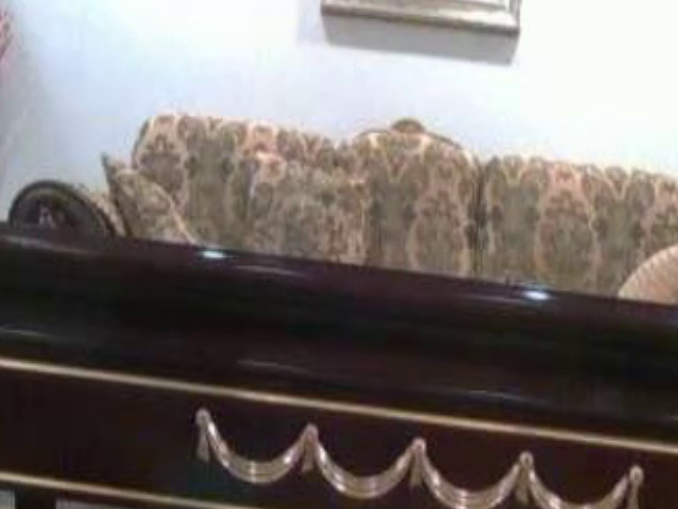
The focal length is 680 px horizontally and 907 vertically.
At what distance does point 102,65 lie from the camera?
281.3 cm

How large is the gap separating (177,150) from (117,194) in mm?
485

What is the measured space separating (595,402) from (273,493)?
1.086 feet

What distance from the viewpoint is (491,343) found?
0.664 meters

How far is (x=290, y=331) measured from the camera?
2.224ft

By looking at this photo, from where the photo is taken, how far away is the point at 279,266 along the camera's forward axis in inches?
25.84

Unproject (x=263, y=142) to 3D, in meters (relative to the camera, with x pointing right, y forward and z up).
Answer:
(-0.276, 2.481, 0.297)

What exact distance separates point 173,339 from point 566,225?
6.382ft

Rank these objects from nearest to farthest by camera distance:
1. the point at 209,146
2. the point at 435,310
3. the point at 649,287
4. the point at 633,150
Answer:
the point at 435,310 < the point at 649,287 < the point at 209,146 < the point at 633,150

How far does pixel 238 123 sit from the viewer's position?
8.270 ft

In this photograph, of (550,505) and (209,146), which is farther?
(209,146)

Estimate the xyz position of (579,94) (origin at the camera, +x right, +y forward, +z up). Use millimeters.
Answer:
(943, 2738, 464)

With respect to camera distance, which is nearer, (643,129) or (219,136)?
(219,136)

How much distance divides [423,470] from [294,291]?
0.188 meters

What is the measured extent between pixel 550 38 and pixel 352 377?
234.2 cm

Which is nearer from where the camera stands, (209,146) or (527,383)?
(527,383)

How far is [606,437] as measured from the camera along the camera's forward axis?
665mm

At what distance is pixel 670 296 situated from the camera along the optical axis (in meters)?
1.924

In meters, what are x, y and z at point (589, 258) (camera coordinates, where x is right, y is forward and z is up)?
(0.859, 2.342, -0.016)

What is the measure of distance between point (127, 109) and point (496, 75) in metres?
1.485

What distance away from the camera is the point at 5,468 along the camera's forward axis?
26.99 inches

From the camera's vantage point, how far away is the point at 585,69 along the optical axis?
2.740m

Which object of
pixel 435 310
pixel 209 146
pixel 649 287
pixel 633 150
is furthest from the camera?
pixel 633 150
